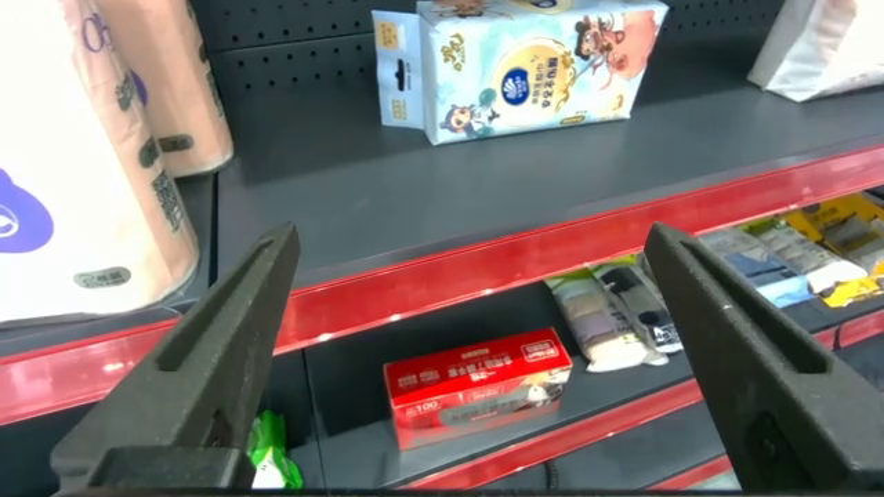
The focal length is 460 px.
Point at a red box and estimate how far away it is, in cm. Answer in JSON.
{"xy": [471, 388], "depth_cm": 56.5}
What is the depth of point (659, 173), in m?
0.380
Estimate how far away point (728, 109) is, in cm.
46.9
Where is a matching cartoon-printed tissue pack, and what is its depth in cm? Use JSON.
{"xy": [499, 66], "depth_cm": 37.6}
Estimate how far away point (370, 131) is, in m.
0.442
